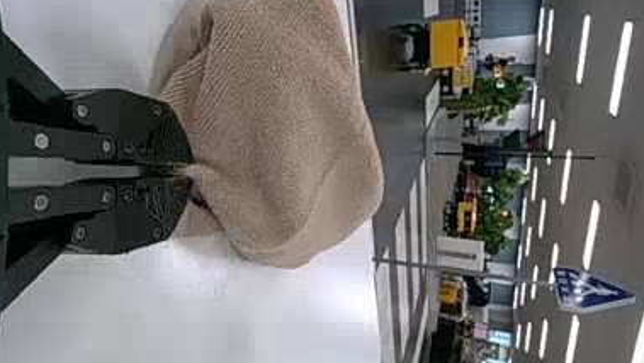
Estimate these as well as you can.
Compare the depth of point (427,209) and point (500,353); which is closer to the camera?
point (427,209)
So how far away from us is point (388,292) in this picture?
approximately 4.37 m
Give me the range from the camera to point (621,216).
approximately 4.94 m
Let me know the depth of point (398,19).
approximately 4.37 m
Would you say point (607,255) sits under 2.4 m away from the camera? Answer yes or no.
no
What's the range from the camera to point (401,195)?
approximately 4.89 m
